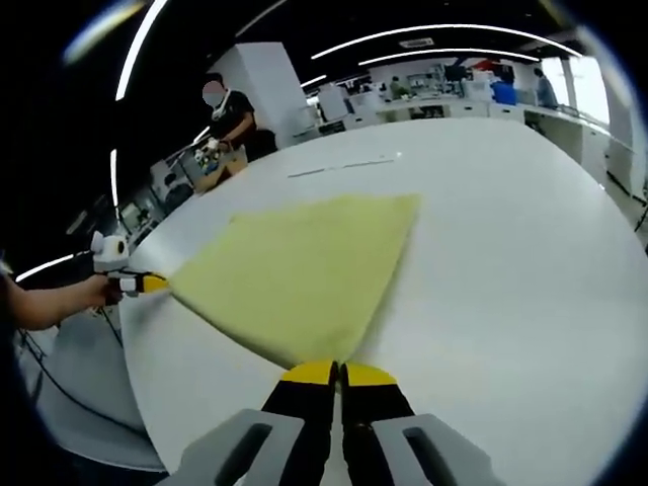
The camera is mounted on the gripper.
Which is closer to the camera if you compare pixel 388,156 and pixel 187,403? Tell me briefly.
Going with pixel 187,403.
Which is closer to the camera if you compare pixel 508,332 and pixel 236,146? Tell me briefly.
Going with pixel 508,332.
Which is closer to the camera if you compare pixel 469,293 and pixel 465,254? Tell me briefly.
Going with pixel 469,293.
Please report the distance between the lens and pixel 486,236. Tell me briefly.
0.164 m, roughly.
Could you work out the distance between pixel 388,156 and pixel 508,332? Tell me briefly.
~0.419 m
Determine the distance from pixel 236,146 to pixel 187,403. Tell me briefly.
The distance is about 1.648 m.
